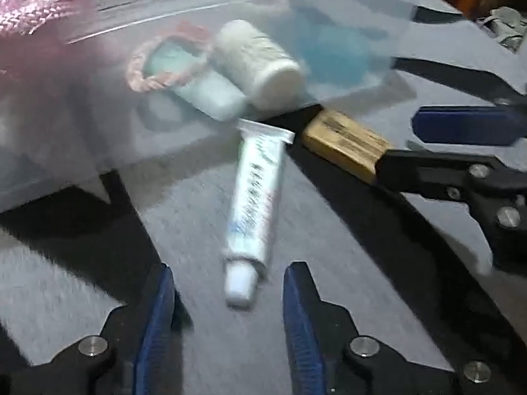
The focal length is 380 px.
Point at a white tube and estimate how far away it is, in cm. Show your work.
Location: (253, 204)
Opposite edges: (230, 212), (274, 220)
Apparent size = sqrt((274 - 230)^2 + (220 - 212)^2) = 45 px
Real size: about 1.7 cm
Distance = focal length * real size / apparent size = 380 * 1.7 / 45 = 14.4 cm
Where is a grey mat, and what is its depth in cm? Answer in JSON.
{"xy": [32, 274], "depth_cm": 13.2}
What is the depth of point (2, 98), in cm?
10.5
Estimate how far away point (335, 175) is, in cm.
17.0
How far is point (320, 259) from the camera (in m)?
0.144
